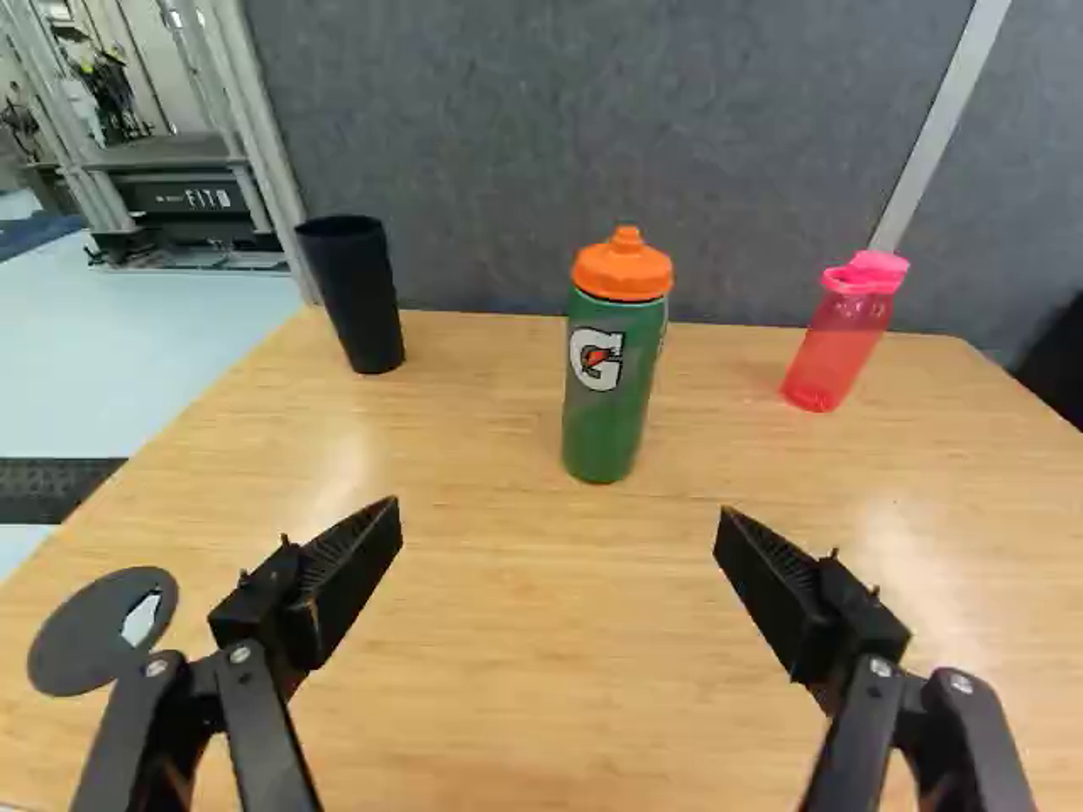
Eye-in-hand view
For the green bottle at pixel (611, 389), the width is 0.067 m.
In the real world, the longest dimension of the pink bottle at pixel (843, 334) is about 0.173 m.
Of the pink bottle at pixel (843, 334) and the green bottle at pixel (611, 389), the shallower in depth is the green bottle.
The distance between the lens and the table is 0.260 m.
